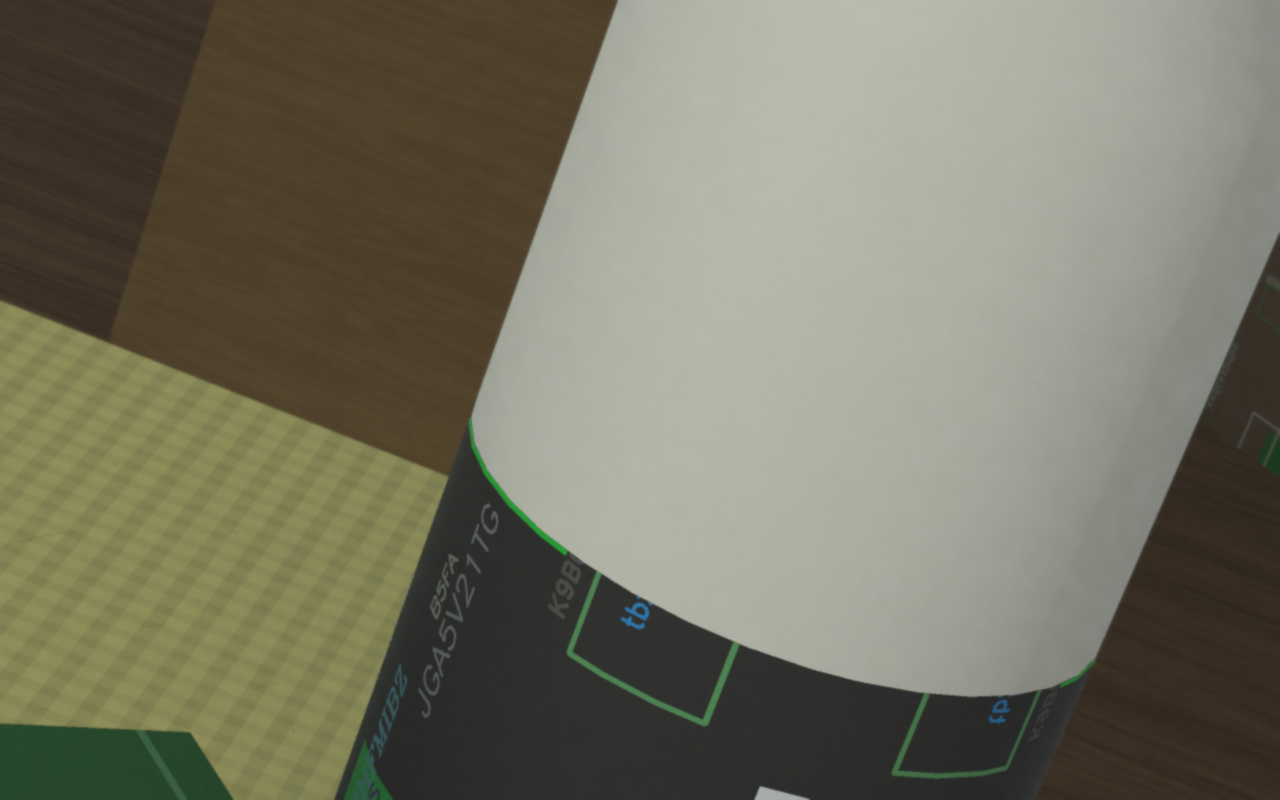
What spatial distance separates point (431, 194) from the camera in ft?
6.881

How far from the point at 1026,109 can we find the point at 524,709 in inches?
4.00

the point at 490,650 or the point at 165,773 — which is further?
the point at 165,773

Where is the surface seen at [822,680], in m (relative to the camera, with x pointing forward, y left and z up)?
(0.479, -0.022, -0.034)

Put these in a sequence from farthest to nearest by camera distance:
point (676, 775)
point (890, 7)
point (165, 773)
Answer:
point (165, 773) > point (676, 775) > point (890, 7)

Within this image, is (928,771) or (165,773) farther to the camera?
(165,773)

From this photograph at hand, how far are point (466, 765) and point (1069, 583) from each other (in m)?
0.080

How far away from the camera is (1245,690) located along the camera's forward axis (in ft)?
9.441

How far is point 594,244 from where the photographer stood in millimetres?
482

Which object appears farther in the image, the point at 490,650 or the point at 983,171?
the point at 490,650

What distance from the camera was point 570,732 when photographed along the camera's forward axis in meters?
0.489

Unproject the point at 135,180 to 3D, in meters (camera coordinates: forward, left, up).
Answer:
(3.050, 0.390, 0.170)

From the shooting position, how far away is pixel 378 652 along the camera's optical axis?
2.606 feet

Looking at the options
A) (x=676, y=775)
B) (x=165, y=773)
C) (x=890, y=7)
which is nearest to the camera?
(x=890, y=7)

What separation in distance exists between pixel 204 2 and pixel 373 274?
1420mm

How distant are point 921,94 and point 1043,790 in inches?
86.28

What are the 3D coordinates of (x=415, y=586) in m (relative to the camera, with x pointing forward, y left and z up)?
(0.519, 0.030, -0.025)

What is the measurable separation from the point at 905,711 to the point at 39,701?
286mm

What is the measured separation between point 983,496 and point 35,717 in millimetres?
298

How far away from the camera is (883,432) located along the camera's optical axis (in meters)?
0.467

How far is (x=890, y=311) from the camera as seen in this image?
1.513ft

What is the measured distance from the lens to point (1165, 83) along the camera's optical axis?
1.494 feet

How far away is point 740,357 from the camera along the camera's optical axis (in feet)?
1.536
